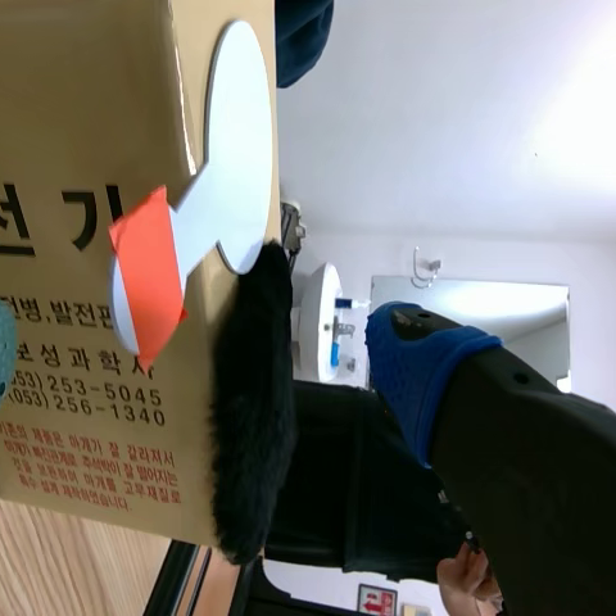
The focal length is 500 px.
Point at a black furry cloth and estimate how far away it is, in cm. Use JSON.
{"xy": [253, 410], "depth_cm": 14.3}
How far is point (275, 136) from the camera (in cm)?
18.6
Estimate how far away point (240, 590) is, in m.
0.677
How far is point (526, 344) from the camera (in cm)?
239.1
